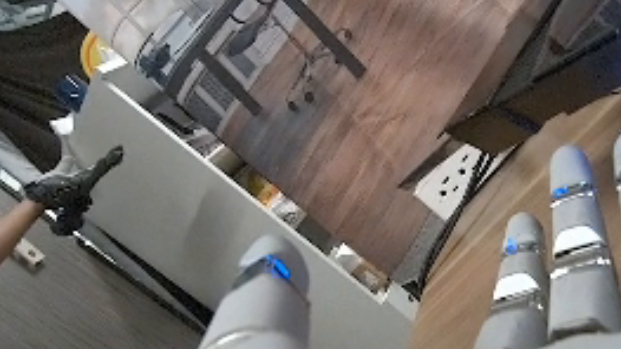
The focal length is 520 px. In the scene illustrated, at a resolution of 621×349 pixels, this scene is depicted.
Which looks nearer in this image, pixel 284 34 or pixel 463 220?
pixel 463 220

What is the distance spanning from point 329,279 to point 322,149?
935mm

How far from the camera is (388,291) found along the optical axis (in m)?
1.560

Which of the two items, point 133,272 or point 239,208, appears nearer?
point 239,208

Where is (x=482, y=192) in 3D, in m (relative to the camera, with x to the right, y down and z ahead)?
(0.166, 0.015, 0.477)

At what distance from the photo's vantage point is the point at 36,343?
1523 millimetres

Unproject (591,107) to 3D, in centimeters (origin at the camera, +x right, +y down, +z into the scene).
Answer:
(21.1, -4.8, 35.9)

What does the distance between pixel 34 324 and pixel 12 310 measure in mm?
58

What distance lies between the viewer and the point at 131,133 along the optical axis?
1685 mm

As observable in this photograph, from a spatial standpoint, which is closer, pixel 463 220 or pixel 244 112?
pixel 463 220

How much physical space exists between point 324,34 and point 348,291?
1027 millimetres

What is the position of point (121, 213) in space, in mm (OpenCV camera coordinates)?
(-556, 118, 1812)

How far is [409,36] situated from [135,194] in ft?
4.393

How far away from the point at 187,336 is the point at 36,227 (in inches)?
20.19

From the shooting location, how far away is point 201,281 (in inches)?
70.21

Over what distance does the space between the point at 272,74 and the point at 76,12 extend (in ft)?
0.778

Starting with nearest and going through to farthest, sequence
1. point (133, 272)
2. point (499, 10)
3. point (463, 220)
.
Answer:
point (463, 220), point (499, 10), point (133, 272)

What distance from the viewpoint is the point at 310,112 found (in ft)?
2.216

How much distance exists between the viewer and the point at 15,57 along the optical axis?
2.032 metres

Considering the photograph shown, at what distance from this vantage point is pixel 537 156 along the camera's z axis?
0.404 meters

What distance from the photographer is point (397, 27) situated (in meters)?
0.592

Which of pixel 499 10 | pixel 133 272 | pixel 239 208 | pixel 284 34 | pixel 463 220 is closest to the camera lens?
pixel 463 220

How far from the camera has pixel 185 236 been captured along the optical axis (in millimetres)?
1747
